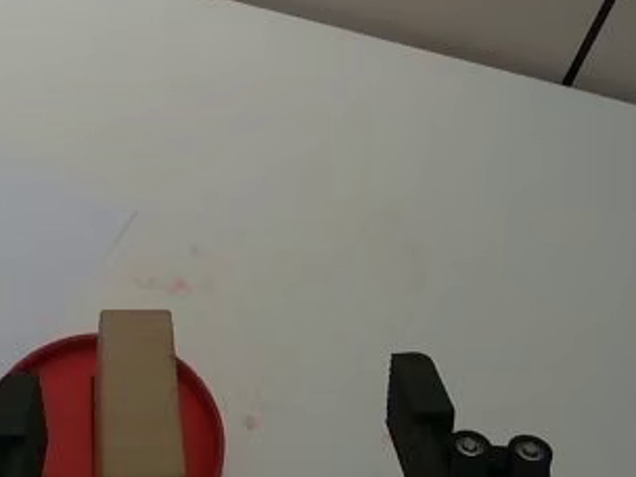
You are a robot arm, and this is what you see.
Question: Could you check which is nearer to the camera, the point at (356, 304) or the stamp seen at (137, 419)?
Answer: the stamp seen at (137, 419)

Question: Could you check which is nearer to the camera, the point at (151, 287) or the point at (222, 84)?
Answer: the point at (151, 287)

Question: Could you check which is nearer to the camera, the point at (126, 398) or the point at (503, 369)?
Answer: the point at (126, 398)

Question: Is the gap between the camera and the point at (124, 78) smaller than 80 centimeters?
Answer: yep

